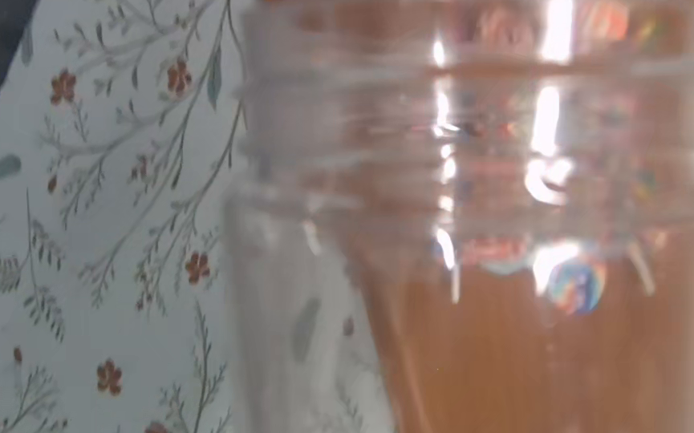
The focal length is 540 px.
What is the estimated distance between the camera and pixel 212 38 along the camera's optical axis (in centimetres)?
28.6

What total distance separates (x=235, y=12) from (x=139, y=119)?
0.243ft

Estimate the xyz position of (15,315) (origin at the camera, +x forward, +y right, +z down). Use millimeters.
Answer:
(348, -171, 48)

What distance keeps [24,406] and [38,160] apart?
4.85 inches

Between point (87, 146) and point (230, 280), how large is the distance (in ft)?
0.372

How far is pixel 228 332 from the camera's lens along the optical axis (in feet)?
0.917

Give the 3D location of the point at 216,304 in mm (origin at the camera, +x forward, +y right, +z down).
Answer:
(286, -58, 38)

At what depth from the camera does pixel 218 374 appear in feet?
0.935

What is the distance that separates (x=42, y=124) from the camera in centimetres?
33.9

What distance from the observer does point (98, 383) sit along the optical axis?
321 mm

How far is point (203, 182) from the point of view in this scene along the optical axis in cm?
28.9

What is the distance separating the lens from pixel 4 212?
35.2 cm

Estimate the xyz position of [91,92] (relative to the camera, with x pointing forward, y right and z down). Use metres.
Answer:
(0.323, -0.130, -0.063)

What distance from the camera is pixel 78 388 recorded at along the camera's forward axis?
1.073ft

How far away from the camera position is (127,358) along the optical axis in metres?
0.311
